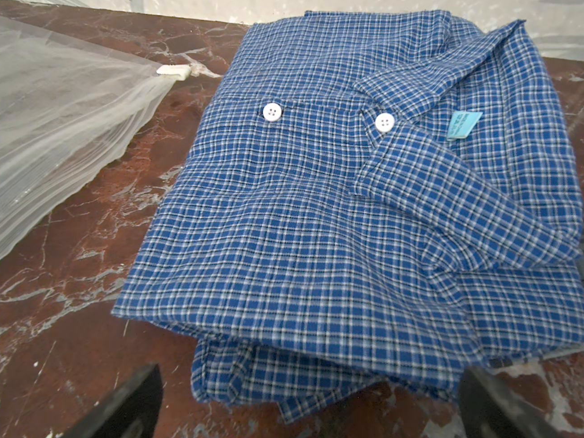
what depth is the blue checked shirt at (351,255) at

It's roughly 14.7 cm from the lens.

Width across the blue checked shirt at (351,255), please.

I'd put it at 24.6 cm.

